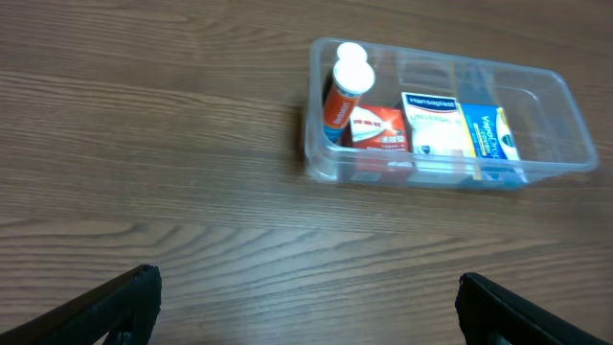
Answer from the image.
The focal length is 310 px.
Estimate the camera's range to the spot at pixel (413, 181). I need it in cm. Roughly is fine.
37 cm
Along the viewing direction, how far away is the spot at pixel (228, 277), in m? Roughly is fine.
0.30 m
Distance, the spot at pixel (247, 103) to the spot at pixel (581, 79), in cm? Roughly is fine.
59 cm
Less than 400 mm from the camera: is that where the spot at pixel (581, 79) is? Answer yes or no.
no
